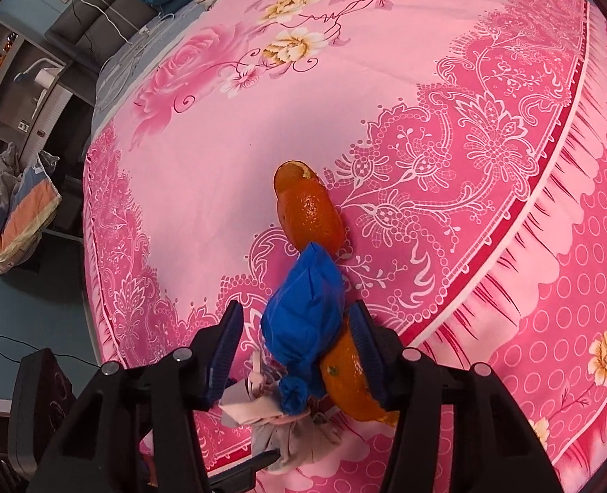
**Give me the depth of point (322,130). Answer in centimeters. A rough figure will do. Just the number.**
20

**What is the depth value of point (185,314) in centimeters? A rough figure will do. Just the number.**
21

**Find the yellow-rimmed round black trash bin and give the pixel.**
not in view

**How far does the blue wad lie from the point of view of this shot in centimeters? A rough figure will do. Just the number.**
11

